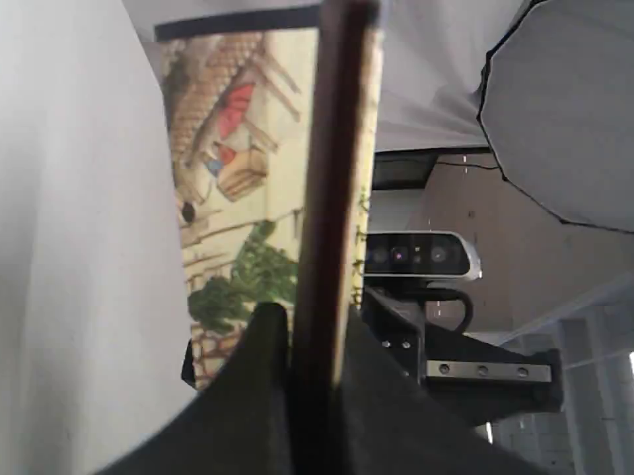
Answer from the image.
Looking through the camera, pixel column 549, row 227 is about 4.52m away.
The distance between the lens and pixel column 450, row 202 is 6.09m.
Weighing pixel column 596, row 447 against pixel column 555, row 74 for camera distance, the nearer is pixel column 555, row 74.
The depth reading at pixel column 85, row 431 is 0.37m.
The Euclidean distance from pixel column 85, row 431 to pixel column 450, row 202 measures 5.93m.
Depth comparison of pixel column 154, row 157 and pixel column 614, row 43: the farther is pixel column 614, row 43.
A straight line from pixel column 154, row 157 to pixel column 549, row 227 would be 4.40m long.
